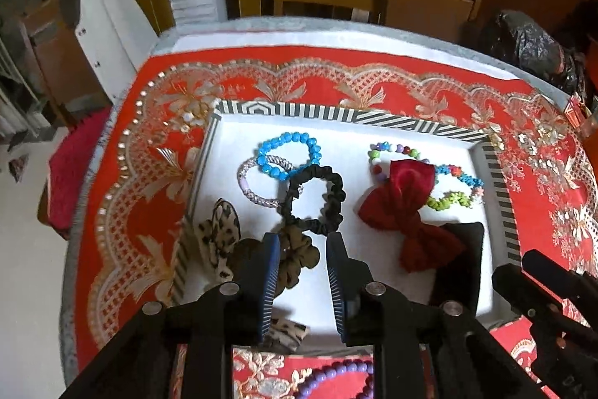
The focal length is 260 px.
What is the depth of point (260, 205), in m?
0.238
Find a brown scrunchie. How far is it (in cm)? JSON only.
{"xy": [297, 251], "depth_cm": 21.0}
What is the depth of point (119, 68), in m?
0.569
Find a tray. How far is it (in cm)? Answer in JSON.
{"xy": [346, 132], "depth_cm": 28.3}
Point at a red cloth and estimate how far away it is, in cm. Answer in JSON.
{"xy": [89, 132], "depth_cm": 65.4}
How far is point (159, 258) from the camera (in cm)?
20.7
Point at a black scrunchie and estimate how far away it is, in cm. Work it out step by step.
Position in the image: (314, 171)
Edge pixels: (305, 230), (327, 166)
Size in the image = sqrt((327 - 305)**2 + (230 - 166)**2) = 68 px
Physical size ~ 6.5 cm
Distance = focal length * physical size / size in the image = 260 * 6.5 / 68 = 24.9 cm
